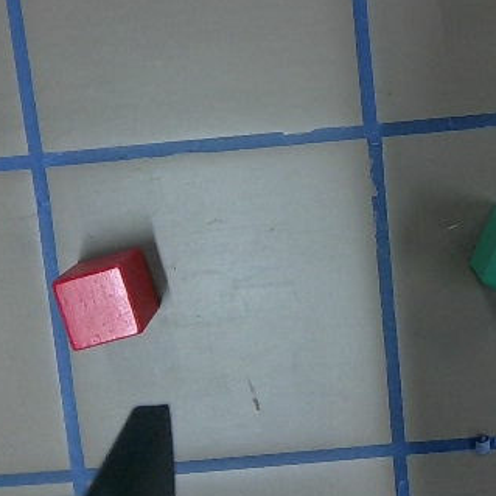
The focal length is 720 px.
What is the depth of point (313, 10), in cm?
49.9
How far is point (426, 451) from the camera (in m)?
0.537
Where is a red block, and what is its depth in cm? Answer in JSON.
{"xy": [106, 296], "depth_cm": 47.7}
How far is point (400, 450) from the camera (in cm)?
53.7
